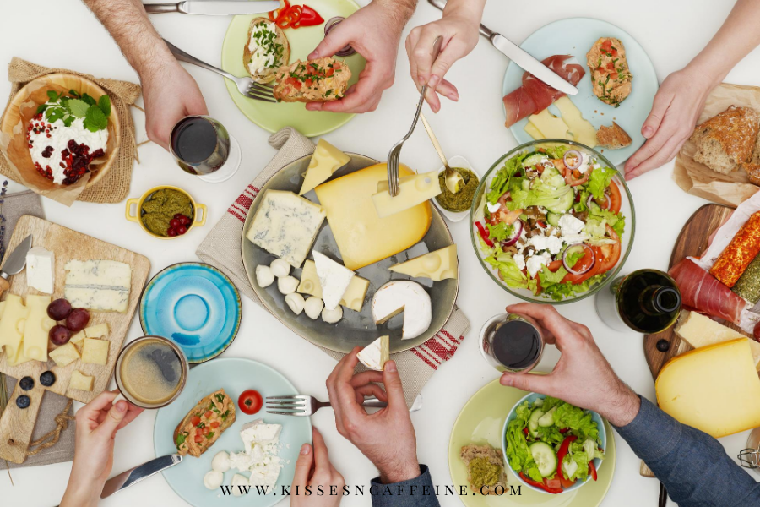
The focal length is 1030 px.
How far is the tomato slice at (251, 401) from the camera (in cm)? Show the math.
Edge pixels: (250, 389), (250, 414)
Actual size: about 3.4 cm
Size in pixels = 414 - 389 = 25 px
Depth = focal length * actual size / size in pixels = 1030 * 3.4 / 25 = 140.1 cm
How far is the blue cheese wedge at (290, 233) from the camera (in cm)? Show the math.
Edge pixels: (300, 195), (272, 254)
Actual size: about 8.5 cm
Size in pixels = sqrt((300 - 272)^2 + (254 - 195)^2) = 65 px
Depth = focal length * actual size / size in pixels = 1030 * 8.5 / 65 = 134.7 cm
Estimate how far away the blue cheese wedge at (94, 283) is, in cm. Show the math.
Edge pixels: (64, 286), (130, 286)
Actual size: about 8.9 cm
Size in pixels = 130 - 64 = 66 px
Depth = focal length * actual size / size in pixels = 1030 * 8.9 / 66 = 138.9 cm
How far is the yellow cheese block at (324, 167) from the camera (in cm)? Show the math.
Edge pixels: (326, 141), (300, 195)
Actual size: about 7.9 cm
Size in pixels = sqrt((326 - 300)^2 + (195 - 141)^2) = 60 px
Depth = focal length * actual size / size in pixels = 1030 * 7.9 / 60 = 135.6 cm
